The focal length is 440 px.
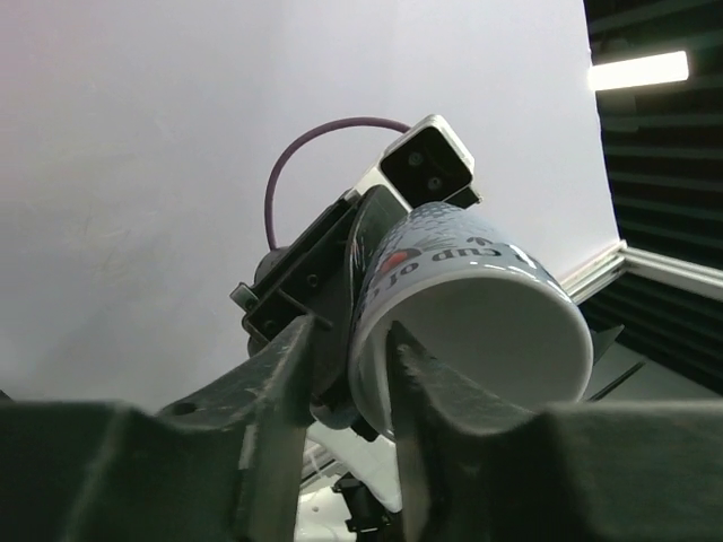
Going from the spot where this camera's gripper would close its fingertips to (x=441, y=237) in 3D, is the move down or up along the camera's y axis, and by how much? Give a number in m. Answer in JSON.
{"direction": "up", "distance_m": 0.030}

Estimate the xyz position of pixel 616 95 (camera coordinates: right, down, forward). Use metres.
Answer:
(1.277, -0.868, 2.125)

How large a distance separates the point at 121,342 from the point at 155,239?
15.4 cm

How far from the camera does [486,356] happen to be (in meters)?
0.144

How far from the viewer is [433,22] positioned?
0.597 m

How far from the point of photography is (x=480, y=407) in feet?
0.250

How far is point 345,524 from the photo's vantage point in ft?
1.462

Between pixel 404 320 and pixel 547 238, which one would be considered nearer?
pixel 404 320

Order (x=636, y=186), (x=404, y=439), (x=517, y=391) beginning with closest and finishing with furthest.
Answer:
(x=404, y=439), (x=517, y=391), (x=636, y=186)

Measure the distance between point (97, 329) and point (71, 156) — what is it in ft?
0.743

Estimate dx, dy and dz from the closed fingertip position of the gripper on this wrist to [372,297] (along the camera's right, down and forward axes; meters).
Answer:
(0.008, -0.012, -0.015)

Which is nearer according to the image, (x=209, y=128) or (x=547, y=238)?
(x=209, y=128)

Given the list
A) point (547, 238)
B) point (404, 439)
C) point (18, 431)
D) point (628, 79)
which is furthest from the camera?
point (628, 79)

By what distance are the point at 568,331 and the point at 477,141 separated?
60.2cm

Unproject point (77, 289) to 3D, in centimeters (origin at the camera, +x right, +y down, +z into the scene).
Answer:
(-35.9, 2.0, 57.1)

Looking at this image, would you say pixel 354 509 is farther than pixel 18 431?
Yes

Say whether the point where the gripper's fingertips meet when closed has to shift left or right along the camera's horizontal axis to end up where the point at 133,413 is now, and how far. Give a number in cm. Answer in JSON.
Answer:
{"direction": "left", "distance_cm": 1.8}

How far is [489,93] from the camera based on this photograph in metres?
0.652

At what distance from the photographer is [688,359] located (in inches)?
99.88

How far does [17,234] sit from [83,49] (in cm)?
23.4

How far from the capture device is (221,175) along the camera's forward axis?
58.3 centimetres

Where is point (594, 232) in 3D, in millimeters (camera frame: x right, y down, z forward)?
(445, -77, 809)

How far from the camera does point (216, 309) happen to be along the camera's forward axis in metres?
0.639

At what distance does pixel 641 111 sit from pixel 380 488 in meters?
2.299

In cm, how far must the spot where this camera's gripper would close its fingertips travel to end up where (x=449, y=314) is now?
3.4

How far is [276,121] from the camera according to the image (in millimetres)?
580

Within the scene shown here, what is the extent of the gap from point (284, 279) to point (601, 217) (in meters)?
0.771
